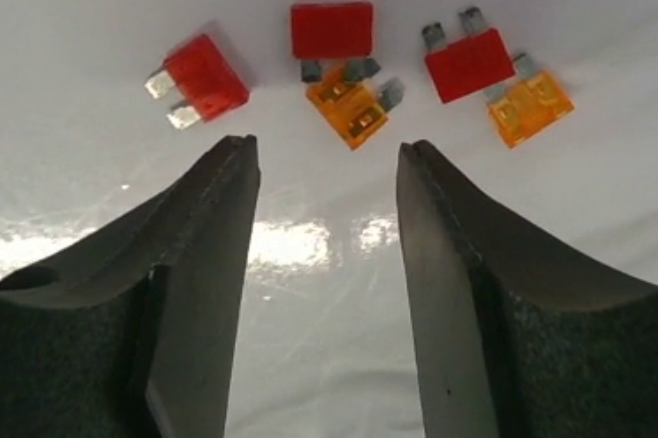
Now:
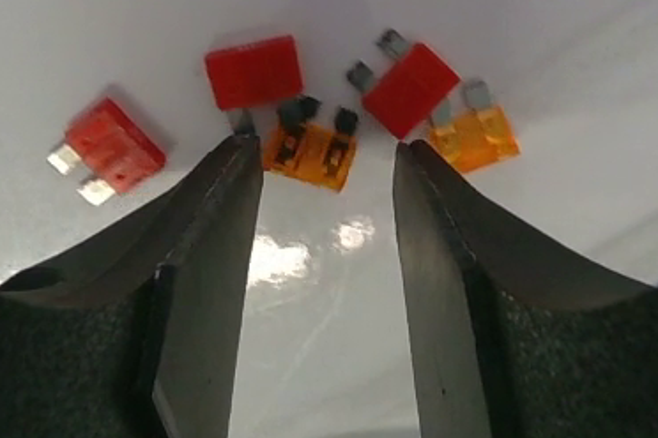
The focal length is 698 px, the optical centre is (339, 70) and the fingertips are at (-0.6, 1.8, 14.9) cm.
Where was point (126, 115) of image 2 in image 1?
[219, 51]
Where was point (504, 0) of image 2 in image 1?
out of view
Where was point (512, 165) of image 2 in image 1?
[565, 126]
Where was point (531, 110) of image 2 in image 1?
[582, 87]
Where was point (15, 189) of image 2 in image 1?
[113, 107]
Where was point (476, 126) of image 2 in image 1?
[527, 93]
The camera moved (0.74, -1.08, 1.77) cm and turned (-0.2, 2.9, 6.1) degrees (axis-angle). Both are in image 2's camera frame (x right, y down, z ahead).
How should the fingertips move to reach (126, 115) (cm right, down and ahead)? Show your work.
Same point in image 1: (219, 51)
Lens distortion: small
Corrected for the turn = (219, 51) rotated by (0.2, -2.9, -6.1) degrees = (181, 63)
Parallax in x = 181 − 126 = 55 px
Pixels from centre = 181 − 339 = -158 px
Depth = (focal length × move right − pixels from centre × move ahead) / parallax = (698 × 0.74 − (-158) × 1.77) / 55 = (516.52 − (-279.66)) / 55 = 796.18 / 55 = 14.5 cm
Right of the camera = (x − centre x) × depth / focal length = (126 − 339) × 14.5 / 698 = -4.4 cm
Down from the camera = (y − centre y) × depth / focal length = (115 − 70) × 14.5 / 698 = 0.9 cm
From the fingertips = (right, down, depth) − fingertips = (-4.4, 0.9, 14.5) − (-0.6, 1.8, 14.9) = (-3.8, -0.9, -0.4) cm
Between the fingers? maybe
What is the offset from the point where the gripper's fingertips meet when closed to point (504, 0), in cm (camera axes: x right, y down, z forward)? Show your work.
Same point in image 1: out of view, so can't triangulate
Depth ≈ 14.8 cm
Right of the camera = (x − centre x) × depth / focal length = (504 − 339) × 14.8 / 698 = 3.5 cm
Down from the camera = (y − centre y) × depth / focal length = (0 − 70) × 14.8 / 698 = -1.5 cm
From the fingertips = (right, down, depth) − fingertips = (3.5, -1.5, 14.8) − (-0.6, 1.8, 14.9) = (4.1, -3.3, -0.1) cm
Between the fingers? no
